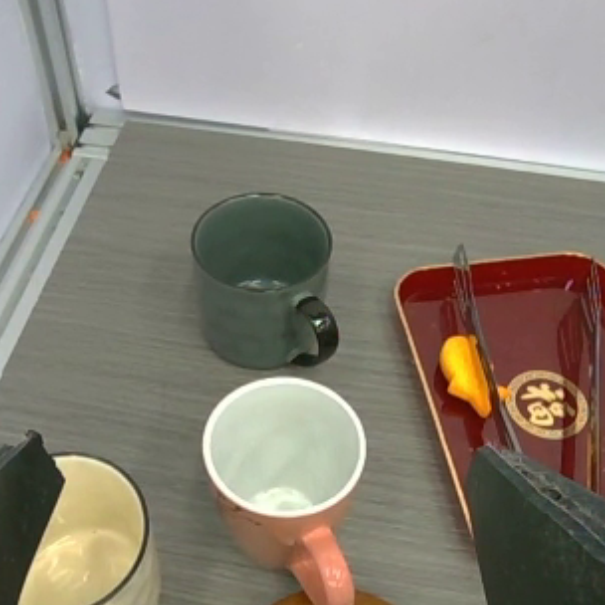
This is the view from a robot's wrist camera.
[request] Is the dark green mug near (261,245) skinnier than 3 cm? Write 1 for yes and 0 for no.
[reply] 0
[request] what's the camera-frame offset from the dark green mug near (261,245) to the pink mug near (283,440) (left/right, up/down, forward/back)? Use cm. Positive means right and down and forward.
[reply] +1.4, +12.7, -10.3
